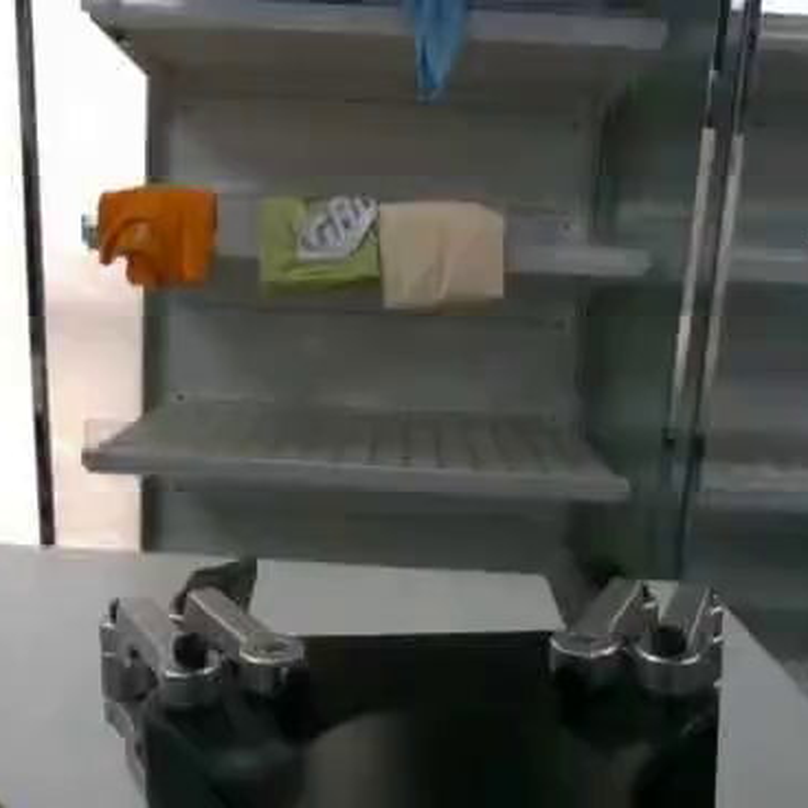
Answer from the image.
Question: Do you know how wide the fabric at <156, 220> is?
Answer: 0.184 m

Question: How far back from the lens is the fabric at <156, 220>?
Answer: 1.115 m

